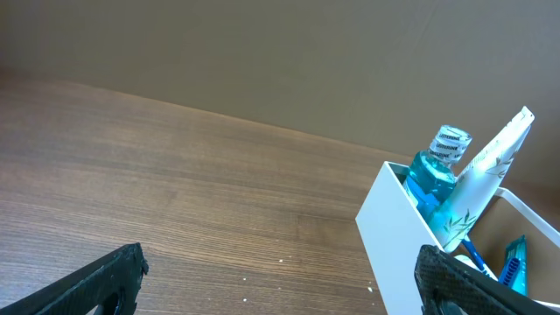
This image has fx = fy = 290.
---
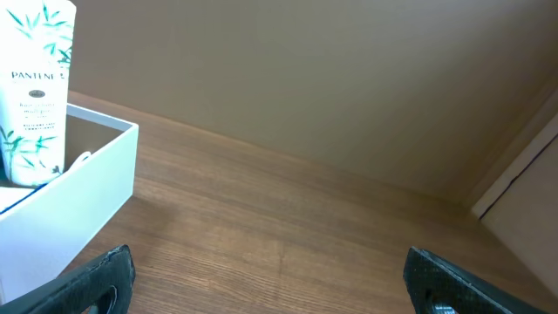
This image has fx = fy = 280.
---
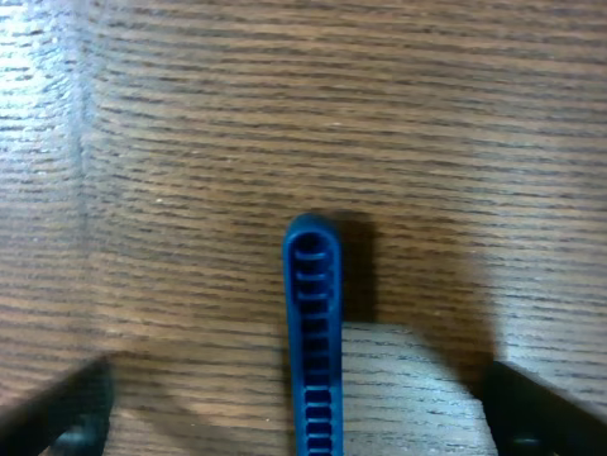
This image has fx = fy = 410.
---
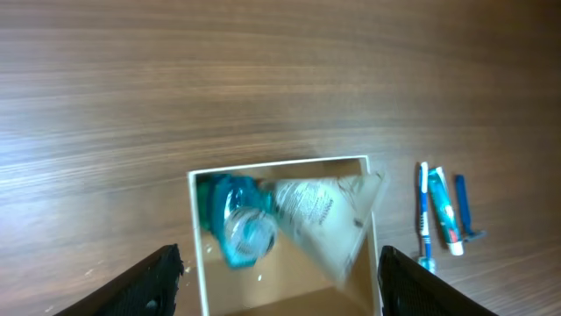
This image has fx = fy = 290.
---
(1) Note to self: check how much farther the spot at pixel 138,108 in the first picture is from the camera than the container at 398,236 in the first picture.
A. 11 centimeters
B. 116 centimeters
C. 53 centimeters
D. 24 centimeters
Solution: D.
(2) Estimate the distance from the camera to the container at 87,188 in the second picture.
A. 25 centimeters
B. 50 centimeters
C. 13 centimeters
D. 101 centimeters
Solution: A.
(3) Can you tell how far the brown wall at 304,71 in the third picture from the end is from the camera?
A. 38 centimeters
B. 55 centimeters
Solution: B.
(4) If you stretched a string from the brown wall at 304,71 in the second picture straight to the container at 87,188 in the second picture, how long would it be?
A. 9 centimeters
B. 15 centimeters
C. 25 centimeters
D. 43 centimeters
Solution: D.
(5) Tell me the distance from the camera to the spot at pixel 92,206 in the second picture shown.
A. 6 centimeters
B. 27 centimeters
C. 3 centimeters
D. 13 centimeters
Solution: B.
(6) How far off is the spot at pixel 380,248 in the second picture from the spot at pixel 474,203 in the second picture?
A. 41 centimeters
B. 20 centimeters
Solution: A.
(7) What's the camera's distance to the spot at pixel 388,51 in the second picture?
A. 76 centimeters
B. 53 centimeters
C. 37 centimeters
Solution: B.
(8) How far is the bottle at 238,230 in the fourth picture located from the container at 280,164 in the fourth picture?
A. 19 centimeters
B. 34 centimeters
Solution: A.
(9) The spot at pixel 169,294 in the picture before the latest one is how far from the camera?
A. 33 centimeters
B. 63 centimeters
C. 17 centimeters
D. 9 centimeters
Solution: D.
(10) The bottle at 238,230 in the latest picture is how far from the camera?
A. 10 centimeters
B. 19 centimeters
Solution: B.
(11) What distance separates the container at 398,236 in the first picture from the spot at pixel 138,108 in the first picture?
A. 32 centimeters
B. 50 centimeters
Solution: B.
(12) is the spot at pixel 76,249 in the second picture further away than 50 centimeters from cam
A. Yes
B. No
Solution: B.
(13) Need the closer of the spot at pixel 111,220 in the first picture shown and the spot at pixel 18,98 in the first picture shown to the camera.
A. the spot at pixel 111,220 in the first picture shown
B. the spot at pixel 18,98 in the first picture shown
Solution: A.
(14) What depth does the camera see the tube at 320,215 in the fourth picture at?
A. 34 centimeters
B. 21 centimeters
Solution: B.
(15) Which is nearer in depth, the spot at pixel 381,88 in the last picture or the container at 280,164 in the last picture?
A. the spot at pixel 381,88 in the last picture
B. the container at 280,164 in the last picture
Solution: B.
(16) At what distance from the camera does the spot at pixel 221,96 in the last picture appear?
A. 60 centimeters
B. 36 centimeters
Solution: B.
